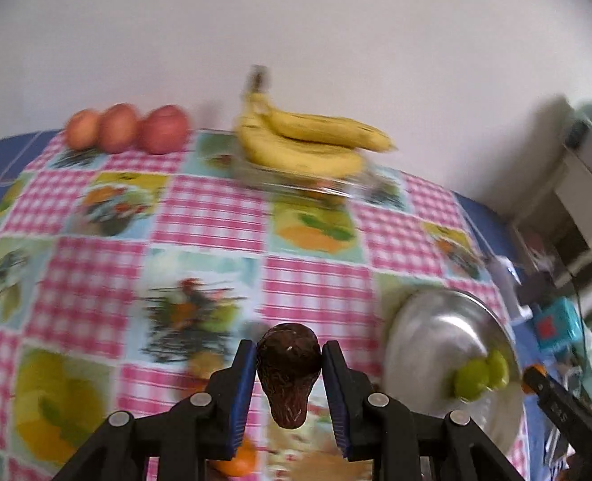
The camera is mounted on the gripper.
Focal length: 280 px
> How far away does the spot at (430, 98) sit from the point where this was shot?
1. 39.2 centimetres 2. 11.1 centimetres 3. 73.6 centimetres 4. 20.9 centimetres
1
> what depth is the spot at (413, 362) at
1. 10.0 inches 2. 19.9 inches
1
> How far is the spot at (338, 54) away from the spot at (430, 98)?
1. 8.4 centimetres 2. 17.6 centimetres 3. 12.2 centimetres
2
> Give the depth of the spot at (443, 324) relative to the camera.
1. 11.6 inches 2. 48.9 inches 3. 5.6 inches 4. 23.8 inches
1
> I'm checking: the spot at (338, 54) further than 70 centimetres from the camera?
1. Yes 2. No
2
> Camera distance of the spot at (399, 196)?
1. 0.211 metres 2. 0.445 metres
2
